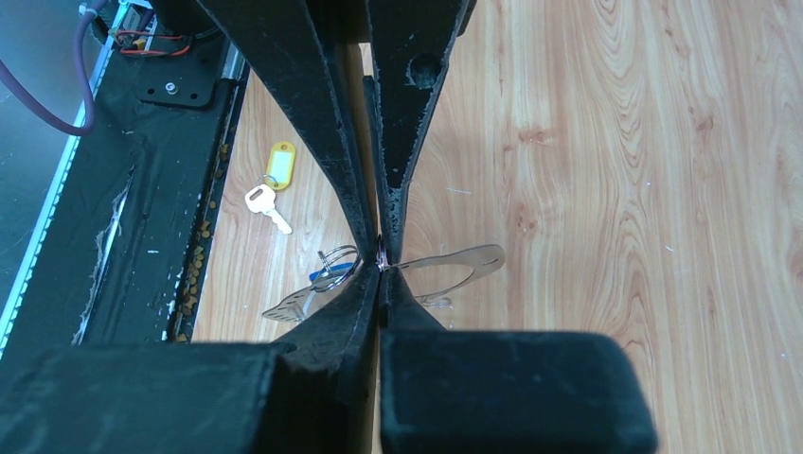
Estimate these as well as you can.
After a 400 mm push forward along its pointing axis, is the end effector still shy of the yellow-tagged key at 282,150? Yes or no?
no
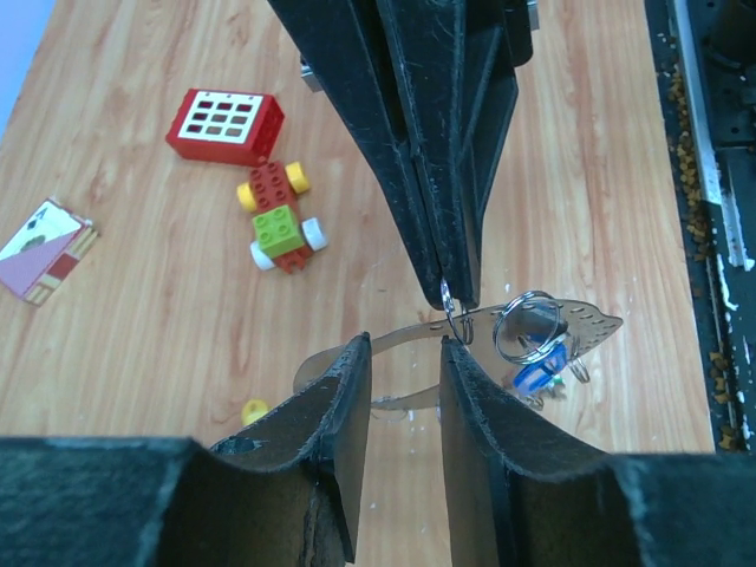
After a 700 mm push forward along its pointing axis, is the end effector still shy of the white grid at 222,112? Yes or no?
no
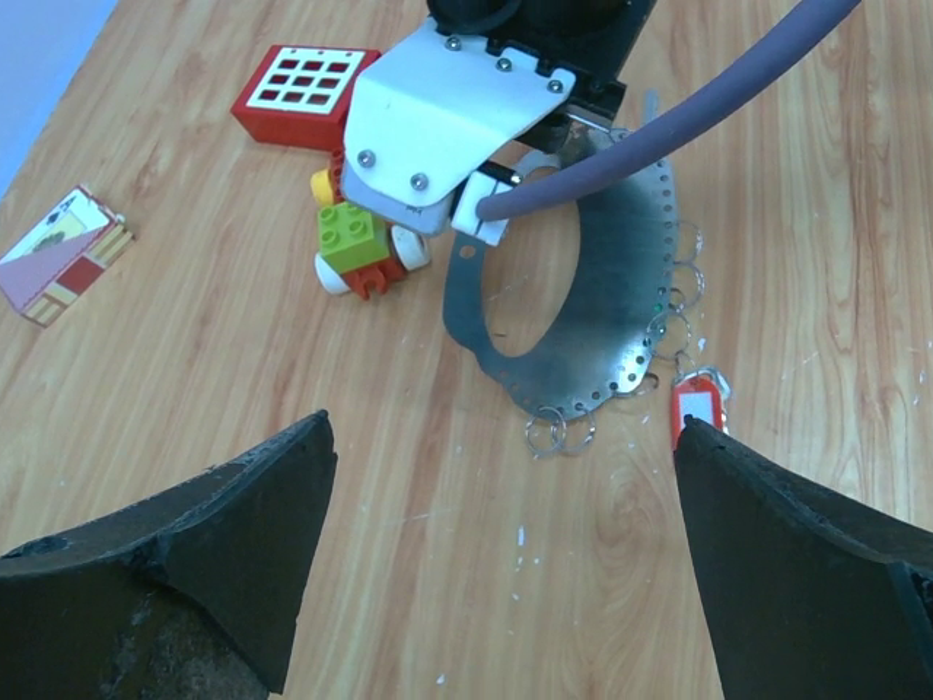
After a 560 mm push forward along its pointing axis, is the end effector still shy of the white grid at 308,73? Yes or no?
no
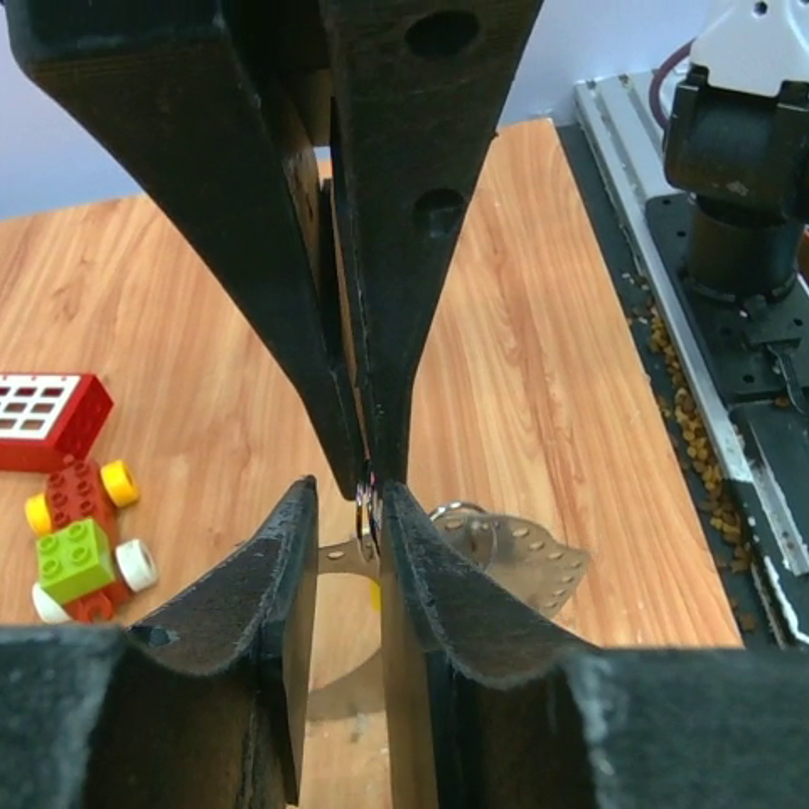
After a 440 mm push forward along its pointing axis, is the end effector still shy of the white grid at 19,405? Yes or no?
no
